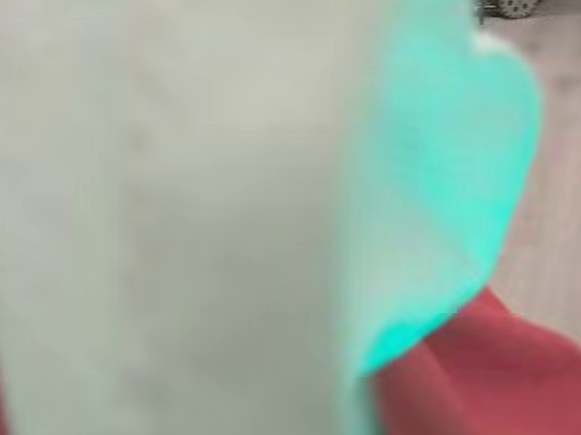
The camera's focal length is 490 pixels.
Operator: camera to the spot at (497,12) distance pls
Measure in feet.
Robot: 9 feet
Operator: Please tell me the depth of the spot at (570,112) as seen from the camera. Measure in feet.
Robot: 5 feet
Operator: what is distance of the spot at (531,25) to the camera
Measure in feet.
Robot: 9 feet
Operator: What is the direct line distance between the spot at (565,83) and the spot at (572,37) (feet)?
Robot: 2 feet
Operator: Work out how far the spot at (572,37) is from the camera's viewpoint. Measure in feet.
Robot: 8 feet
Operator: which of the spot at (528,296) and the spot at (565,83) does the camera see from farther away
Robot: The spot at (565,83)
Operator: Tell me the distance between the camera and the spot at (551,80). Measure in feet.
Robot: 6 feet
